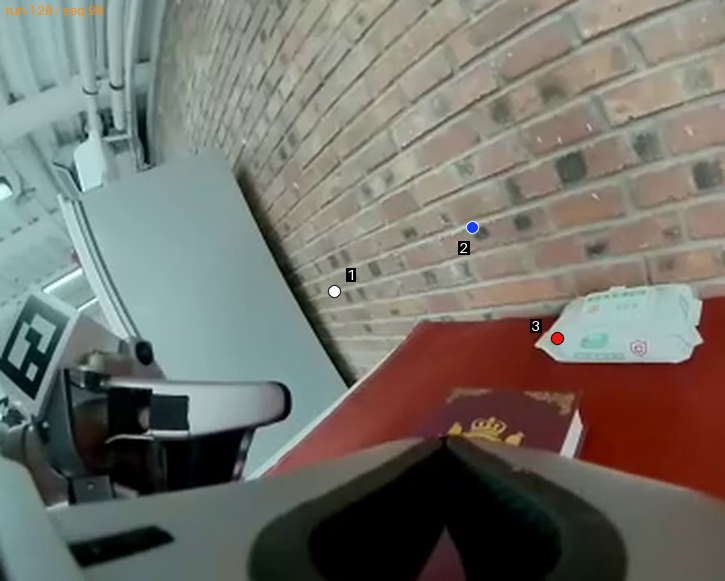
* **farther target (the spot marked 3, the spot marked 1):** the spot marked 1
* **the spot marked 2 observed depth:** 52.8 cm
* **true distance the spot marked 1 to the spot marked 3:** 77.4 cm
